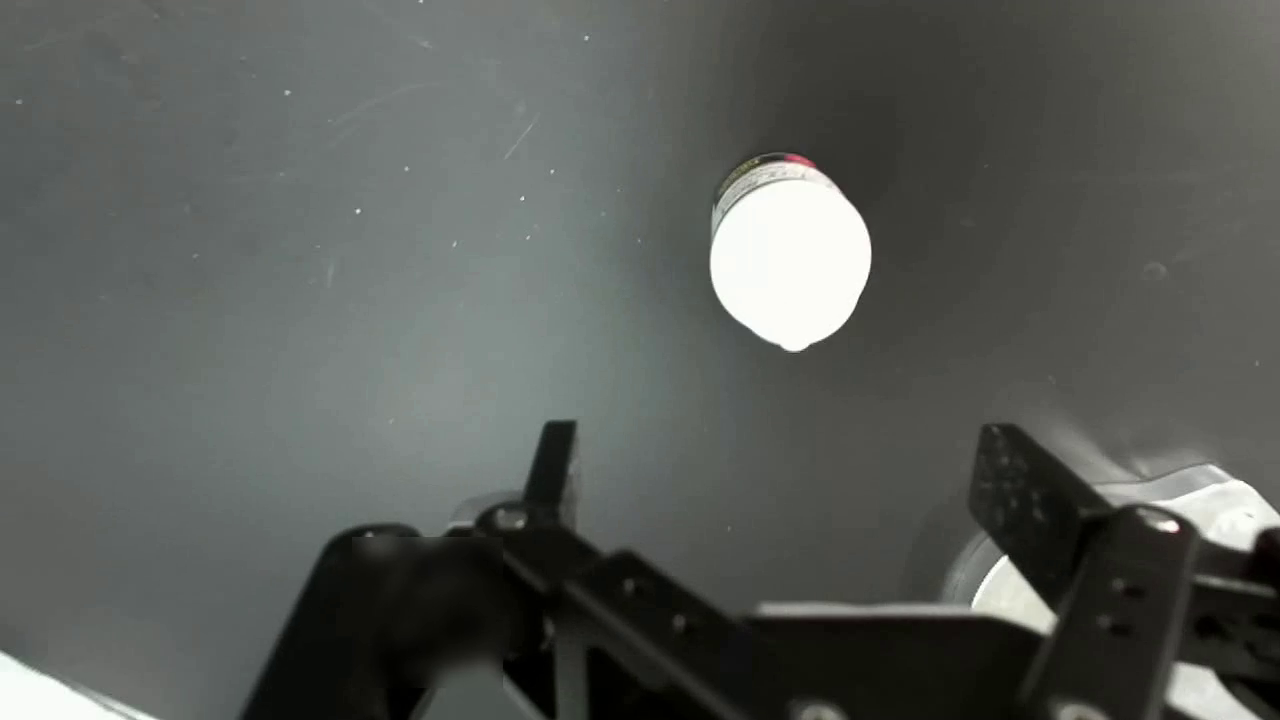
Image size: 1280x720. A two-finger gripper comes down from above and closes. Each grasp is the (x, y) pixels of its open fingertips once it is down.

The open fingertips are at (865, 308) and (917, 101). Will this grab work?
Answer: No

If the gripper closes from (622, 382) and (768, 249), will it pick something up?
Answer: No

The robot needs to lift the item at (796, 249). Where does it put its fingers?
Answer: [[699, 312], [864, 177]]

